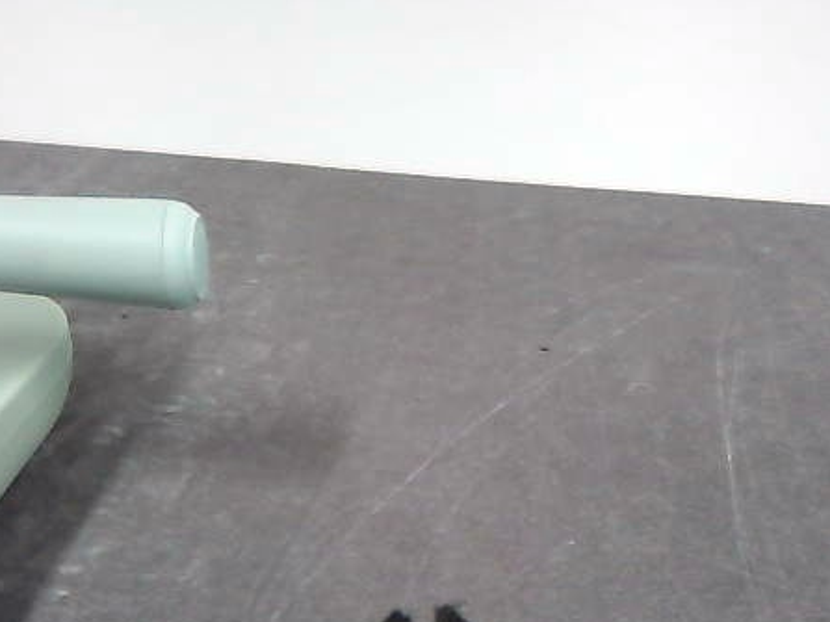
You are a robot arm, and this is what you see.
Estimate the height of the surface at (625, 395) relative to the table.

Its height is 0.0 cm.

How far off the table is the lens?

The camera is at 21.1 cm.

